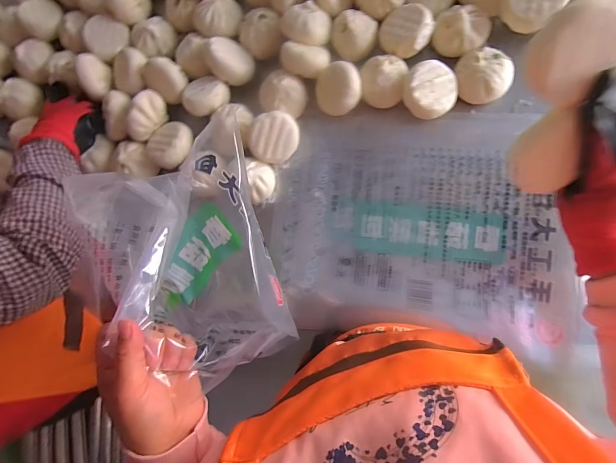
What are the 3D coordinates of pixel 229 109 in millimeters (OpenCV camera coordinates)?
(-121, -191, 550)

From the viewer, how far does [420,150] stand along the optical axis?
51.4 centimetres

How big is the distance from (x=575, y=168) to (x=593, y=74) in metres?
0.077

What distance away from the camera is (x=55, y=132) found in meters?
0.572

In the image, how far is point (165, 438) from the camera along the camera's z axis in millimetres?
257

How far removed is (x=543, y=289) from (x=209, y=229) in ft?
1.515

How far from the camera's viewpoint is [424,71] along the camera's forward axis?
1.555 ft

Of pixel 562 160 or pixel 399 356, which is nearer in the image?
pixel 399 356

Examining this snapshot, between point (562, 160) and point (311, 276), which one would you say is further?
point (311, 276)

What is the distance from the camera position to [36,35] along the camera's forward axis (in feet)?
2.162

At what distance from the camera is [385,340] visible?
31.5 centimetres

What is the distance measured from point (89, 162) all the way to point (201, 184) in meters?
0.286

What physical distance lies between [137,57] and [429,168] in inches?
20.14

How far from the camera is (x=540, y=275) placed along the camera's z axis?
0.453 meters

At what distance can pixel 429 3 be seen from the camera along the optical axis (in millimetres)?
498

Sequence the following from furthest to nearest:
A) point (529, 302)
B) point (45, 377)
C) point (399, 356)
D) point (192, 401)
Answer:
1. point (45, 377)
2. point (529, 302)
3. point (192, 401)
4. point (399, 356)

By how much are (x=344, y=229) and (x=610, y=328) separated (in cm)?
33.3

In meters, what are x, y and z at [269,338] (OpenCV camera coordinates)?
(-0.041, 0.119, 0.373)

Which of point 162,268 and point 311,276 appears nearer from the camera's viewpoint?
point 162,268

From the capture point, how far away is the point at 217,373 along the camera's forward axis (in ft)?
1.034

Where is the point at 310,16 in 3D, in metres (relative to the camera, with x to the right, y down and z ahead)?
(0.006, -0.312, 0.508)

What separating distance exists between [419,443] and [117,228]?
0.293 meters

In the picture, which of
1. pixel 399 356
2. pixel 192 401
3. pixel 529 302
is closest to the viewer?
pixel 399 356
